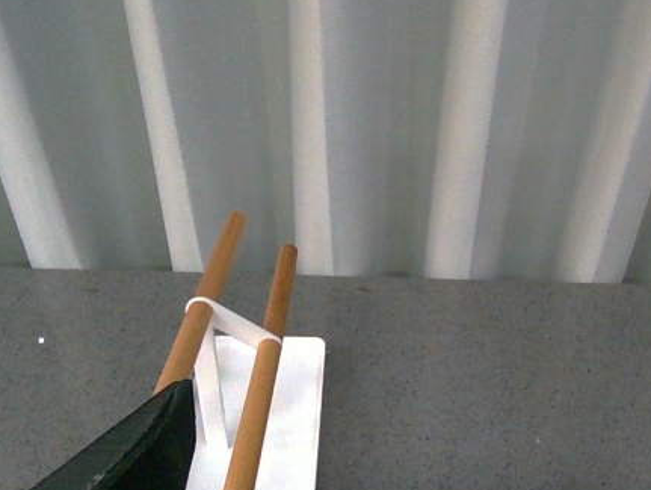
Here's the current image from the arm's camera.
Tell me how far into the scene the point at (601,67) sits, measured from the camera.
0.554 m
Report the depth value at the point at (194,244).
0.662 m
Give me the depth of the point at (585,338).
0.569 m
Estimate the distance that separates the point at (591,390) and the point at (322,121).
0.345 m
Estimate the true distance between the point at (585,338) and the point at (88,105).
0.544 m
So is the point at (38,32) further from the camera than 0.3 m, would you say? Yes or no?
yes
the point at (322,121) further than 0.2 m from cam
Yes or no?
yes
